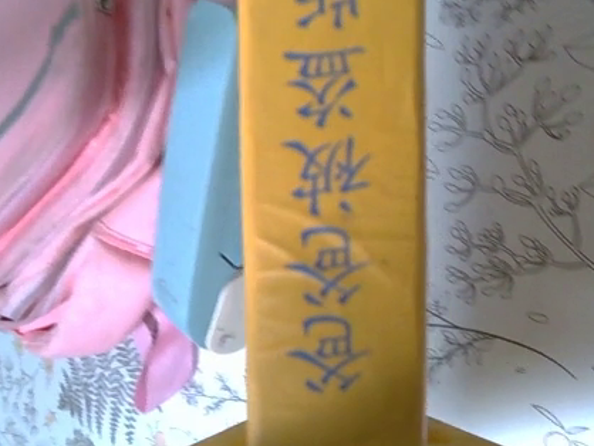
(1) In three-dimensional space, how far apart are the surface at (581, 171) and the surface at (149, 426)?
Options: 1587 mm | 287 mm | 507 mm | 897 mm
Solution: 287 mm
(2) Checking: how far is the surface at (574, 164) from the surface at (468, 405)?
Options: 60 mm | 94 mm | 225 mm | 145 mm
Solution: 94 mm
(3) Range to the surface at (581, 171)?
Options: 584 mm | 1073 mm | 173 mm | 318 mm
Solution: 173 mm
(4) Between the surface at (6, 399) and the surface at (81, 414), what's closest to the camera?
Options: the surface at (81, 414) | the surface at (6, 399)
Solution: the surface at (81, 414)
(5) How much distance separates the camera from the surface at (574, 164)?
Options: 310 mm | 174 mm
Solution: 174 mm
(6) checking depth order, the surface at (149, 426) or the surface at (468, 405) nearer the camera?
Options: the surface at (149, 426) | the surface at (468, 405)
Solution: the surface at (468, 405)
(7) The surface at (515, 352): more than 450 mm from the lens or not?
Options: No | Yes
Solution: No
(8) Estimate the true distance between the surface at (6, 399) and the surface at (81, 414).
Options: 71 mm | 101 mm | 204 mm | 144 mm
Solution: 144 mm
